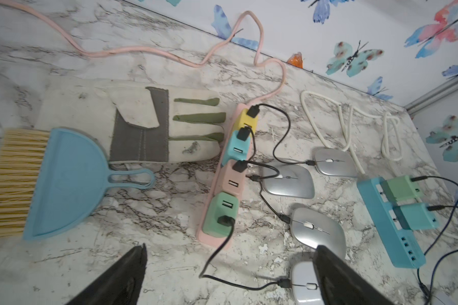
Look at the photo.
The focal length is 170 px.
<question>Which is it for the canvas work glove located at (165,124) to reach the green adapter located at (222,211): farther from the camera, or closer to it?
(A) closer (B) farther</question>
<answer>(A) closer</answer>
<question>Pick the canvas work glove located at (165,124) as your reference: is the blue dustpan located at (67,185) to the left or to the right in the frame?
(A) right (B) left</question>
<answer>(B) left</answer>
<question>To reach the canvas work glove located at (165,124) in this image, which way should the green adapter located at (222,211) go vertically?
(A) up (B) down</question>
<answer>(A) up</answer>
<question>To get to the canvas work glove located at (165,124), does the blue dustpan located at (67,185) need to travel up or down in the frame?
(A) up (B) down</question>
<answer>(A) up</answer>
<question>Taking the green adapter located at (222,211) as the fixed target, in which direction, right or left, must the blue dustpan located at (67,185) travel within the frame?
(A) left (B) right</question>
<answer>(B) right</answer>
